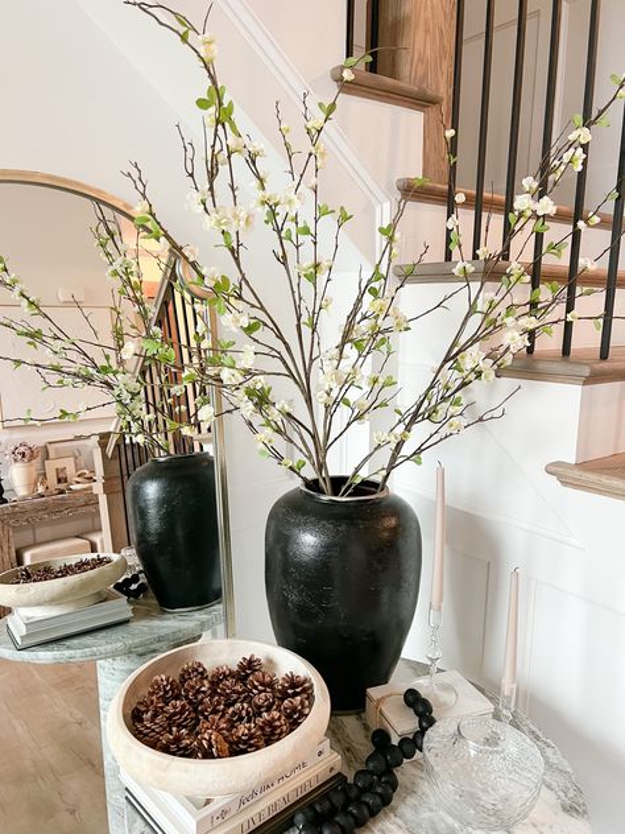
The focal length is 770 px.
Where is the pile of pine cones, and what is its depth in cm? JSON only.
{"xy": [220, 709], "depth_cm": 110.2}
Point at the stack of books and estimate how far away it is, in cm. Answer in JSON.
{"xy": [243, 805], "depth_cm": 102.3}
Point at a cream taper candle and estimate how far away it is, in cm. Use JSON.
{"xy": [438, 544], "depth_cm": 127.4}
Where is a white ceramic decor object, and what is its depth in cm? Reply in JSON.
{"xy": [215, 769], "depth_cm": 95.4}
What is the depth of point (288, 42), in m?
1.379
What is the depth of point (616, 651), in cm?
128.5
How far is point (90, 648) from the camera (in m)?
1.390
